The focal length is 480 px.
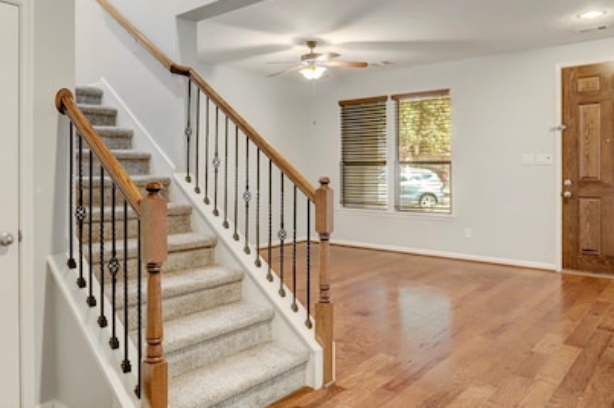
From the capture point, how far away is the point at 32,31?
220 cm

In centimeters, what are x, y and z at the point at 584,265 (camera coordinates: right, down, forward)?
(302, 67, 563)

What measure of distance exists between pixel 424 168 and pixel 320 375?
4558 mm

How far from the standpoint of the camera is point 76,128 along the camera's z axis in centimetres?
223

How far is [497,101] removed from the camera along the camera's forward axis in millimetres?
6033

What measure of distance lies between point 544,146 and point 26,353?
553 cm

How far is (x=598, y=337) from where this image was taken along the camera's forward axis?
3.62 m

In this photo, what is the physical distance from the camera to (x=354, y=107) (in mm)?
7246

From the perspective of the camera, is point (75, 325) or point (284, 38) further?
point (284, 38)

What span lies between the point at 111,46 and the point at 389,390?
3.53m

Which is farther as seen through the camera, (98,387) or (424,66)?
(424,66)

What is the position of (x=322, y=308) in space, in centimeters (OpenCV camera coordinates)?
(8, 58, 274)

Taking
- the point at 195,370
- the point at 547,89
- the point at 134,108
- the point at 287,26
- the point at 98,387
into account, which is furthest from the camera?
the point at 547,89

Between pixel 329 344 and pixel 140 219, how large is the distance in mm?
1388

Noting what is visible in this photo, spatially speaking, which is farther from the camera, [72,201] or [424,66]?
[424,66]

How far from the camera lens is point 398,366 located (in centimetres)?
305

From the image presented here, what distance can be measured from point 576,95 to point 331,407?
185 inches

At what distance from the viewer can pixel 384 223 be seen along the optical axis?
704cm

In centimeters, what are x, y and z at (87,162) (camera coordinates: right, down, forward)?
(-131, -25, 278)

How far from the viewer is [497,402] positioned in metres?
2.62

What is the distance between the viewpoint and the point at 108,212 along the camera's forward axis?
2854 mm

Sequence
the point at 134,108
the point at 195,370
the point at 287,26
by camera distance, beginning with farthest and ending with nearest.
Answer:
the point at 287,26
the point at 134,108
the point at 195,370

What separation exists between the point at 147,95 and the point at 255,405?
2503mm
